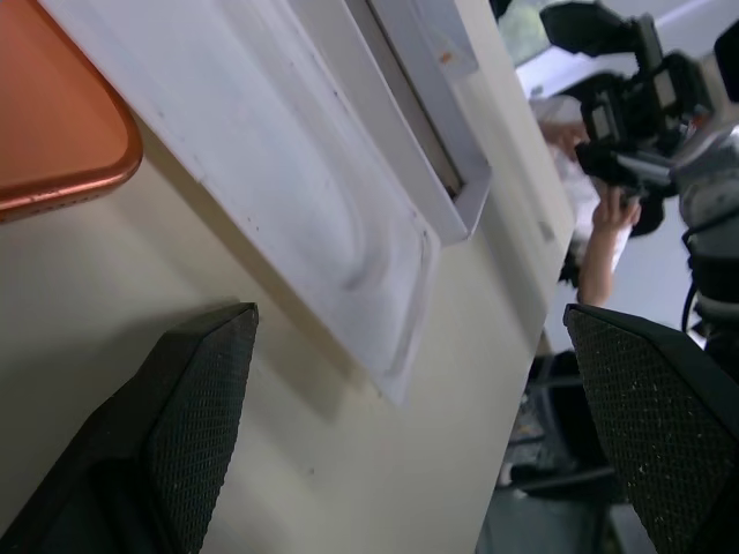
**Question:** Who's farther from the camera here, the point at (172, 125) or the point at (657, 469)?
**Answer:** point at (172, 125)

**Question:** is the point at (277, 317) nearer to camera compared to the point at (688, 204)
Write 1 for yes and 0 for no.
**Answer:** 1

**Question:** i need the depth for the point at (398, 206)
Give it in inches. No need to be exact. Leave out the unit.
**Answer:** 7

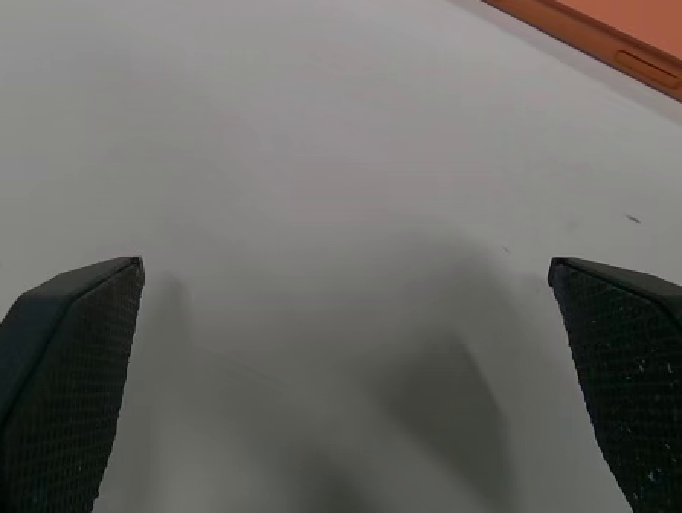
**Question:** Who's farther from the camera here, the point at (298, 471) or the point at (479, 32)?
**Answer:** point at (479, 32)

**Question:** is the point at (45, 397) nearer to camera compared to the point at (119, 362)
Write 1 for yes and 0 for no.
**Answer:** 1

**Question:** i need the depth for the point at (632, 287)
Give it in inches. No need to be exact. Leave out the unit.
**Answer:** 3

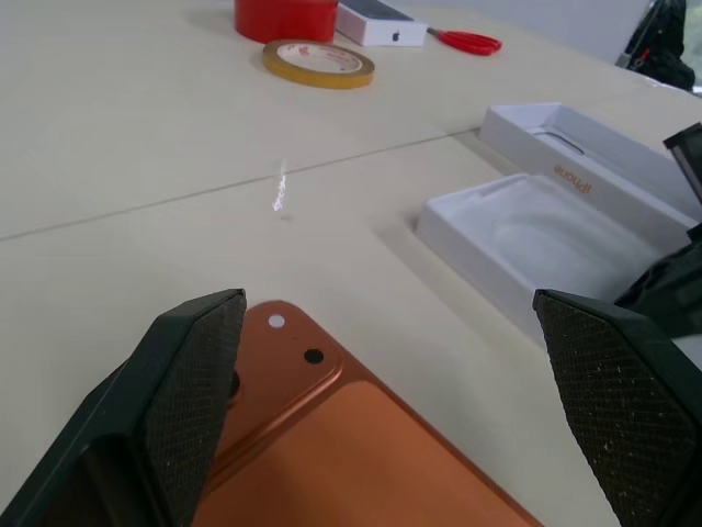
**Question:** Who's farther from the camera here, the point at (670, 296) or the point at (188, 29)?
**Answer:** point at (188, 29)

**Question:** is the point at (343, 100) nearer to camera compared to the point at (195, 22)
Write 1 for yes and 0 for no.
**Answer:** 1

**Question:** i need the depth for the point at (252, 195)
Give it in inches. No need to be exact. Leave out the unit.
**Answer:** 9

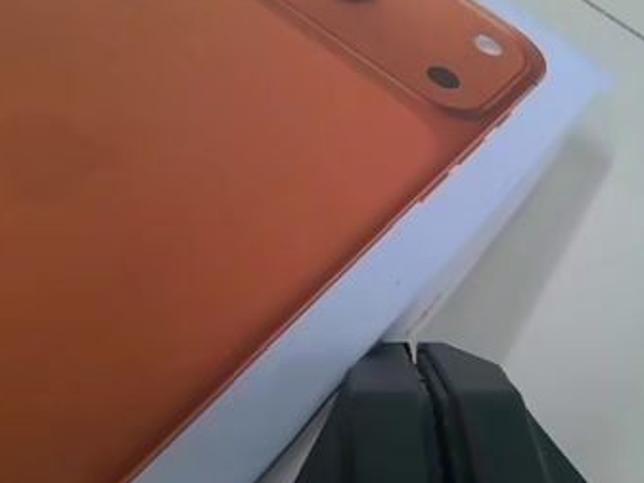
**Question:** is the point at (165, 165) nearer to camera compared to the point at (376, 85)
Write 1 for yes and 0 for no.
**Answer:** 1

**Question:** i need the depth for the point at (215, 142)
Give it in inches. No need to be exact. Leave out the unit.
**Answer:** 4

